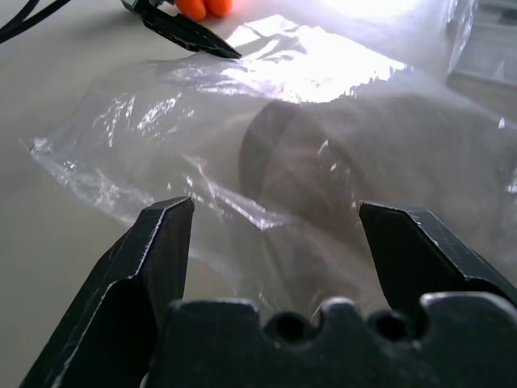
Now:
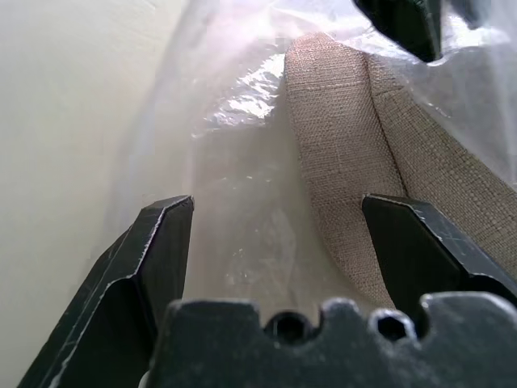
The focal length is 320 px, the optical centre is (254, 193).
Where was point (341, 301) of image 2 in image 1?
on the gripper
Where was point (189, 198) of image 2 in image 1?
on the gripper
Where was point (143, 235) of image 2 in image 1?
on the gripper
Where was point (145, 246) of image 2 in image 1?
on the gripper
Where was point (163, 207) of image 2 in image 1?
on the gripper
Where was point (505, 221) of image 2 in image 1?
out of view
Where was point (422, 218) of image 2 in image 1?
on the gripper
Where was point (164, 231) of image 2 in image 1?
on the gripper
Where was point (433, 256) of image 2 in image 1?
on the gripper
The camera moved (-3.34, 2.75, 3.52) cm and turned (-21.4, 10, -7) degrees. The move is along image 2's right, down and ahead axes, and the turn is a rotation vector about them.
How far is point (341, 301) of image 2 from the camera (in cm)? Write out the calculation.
Match in image 1: it moves with the camera, so can't triangulate
Depth by eye ≈ 6.0 cm
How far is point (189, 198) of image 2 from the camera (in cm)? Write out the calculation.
Match in image 1: it moves with the camera, so can't triangulate
Depth by eye ≈ 9.5 cm
